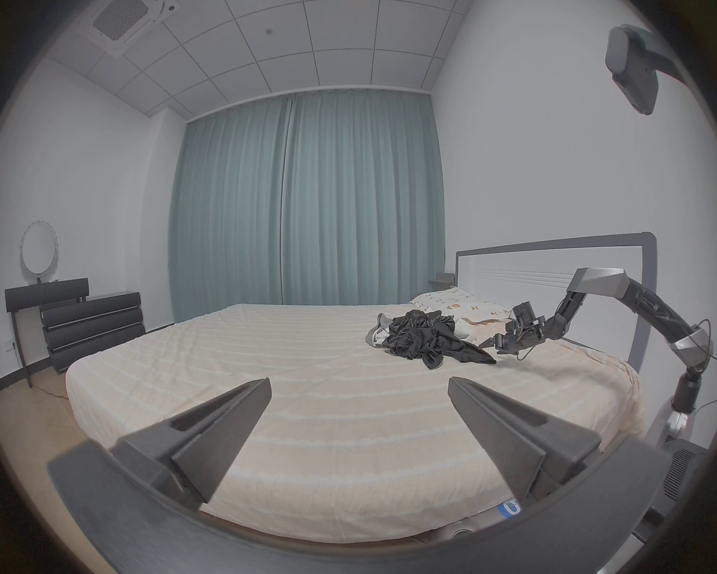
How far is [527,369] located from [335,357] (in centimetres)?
66.5

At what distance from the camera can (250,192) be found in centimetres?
182.7

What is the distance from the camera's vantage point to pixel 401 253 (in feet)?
6.39

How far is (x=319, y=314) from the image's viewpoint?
1.30 meters

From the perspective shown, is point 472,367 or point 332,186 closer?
point 472,367

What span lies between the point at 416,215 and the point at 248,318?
5.927 ft

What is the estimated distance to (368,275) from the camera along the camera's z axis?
1.94 metres

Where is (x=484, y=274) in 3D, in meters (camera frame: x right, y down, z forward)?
(0.898, -0.086, 1.221)

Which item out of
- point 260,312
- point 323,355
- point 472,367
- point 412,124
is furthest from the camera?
point 412,124

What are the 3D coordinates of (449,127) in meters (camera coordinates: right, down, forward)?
(0.927, -1.605, 1.496)

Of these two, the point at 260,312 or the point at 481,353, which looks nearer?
the point at 481,353

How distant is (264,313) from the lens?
132.4cm

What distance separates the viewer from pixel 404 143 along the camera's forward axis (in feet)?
5.90

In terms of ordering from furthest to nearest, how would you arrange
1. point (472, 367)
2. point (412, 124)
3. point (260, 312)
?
point (412, 124), point (260, 312), point (472, 367)

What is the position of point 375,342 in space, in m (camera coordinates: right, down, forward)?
(0.072, 0.223, 0.757)

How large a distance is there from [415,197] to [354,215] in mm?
671

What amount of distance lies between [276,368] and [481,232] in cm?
152.2

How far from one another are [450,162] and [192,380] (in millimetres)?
2389

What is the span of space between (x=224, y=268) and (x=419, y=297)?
2.06 metres

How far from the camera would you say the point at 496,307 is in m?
1.02

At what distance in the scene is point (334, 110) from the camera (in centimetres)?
174.0

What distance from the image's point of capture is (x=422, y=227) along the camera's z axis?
1.93m

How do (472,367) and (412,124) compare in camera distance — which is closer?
(472,367)
